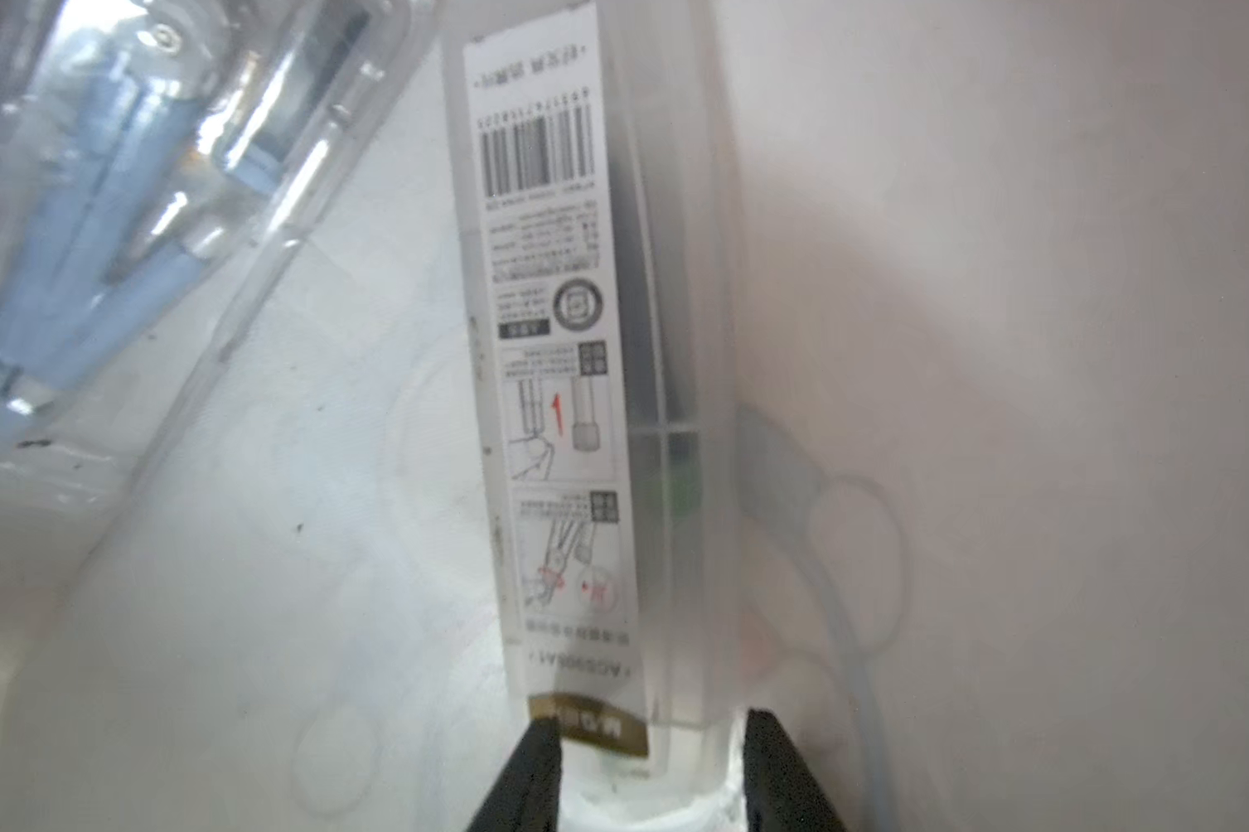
1. how far away is the barcode label seen at 538,152 from the camera in this shot
I need it in cm.
9.0 cm
2. real length of the barcode label seen at 538,152, in cm?
1.9 cm
